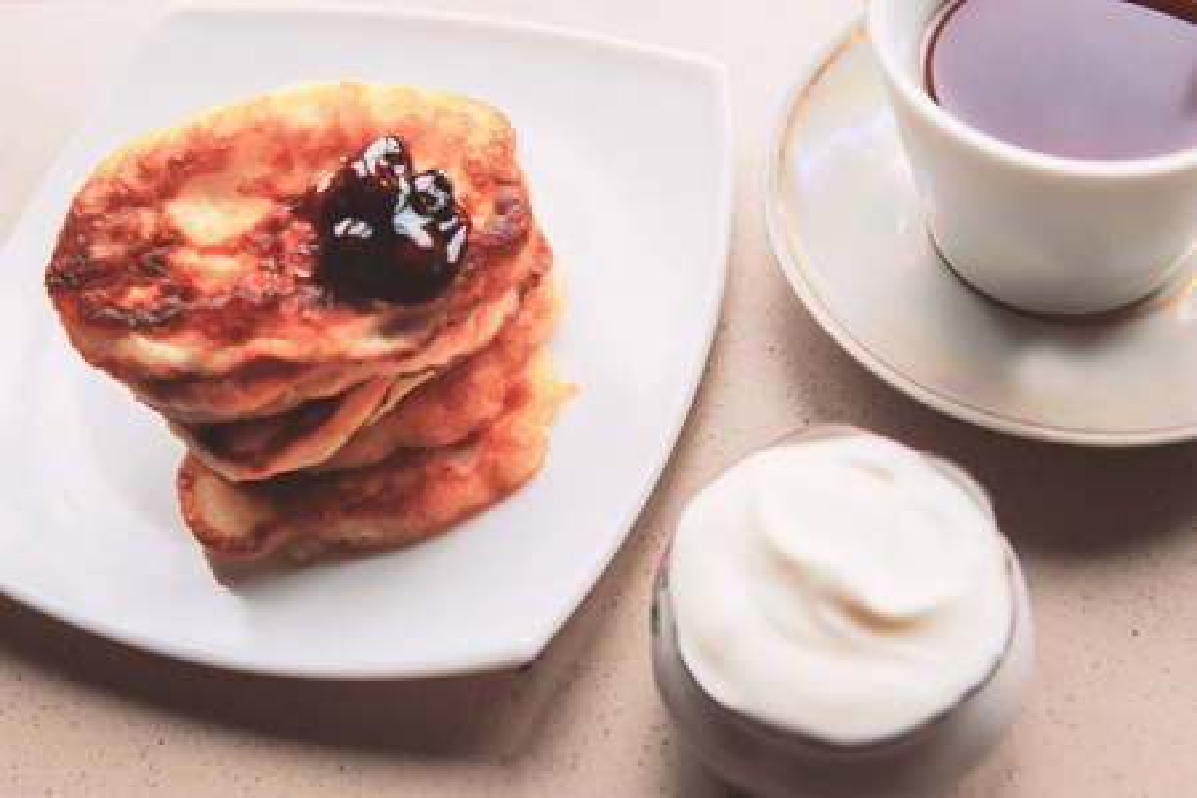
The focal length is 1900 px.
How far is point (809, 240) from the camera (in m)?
0.449
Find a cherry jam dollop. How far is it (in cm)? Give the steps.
Pixel: (389, 227)
Endpoints: (341, 163), (440, 291)
Size in the image = sqrt((440 - 341)^2 + (291 - 163)^2) = 162 px
Real size: about 3.4 cm
Depth = focal length * real size / size in the image = 1900 * 3.4 / 162 = 39.9 cm
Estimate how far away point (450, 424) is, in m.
0.433
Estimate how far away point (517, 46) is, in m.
0.505
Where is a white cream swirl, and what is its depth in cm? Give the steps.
Pixel: (841, 589)
Endpoints: (671, 581), (1012, 594)
Size in the image = sqrt((1012 - 671)^2 + (594 - 581)^2) = 341 px
Real size: about 6.3 cm
Depth = focal length * real size / size in the image = 1900 * 6.3 / 341 = 35.1 cm
